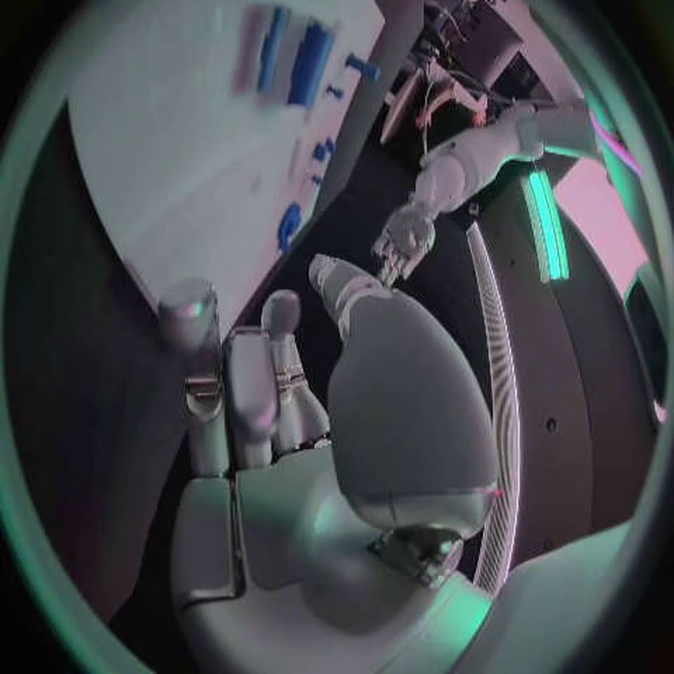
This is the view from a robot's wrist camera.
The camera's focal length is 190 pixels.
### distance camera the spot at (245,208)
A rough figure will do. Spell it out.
sixteen centimetres

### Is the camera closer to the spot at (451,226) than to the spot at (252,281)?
no

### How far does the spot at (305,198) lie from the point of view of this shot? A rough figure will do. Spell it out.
thirty-three centimetres

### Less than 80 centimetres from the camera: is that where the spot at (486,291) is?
no

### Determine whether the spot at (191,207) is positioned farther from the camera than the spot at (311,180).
no

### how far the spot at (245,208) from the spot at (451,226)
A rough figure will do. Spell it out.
three hundred eight centimetres

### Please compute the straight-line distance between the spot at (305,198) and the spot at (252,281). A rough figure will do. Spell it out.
seventeen centimetres

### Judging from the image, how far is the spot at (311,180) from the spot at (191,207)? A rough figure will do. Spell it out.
twenty-six centimetres

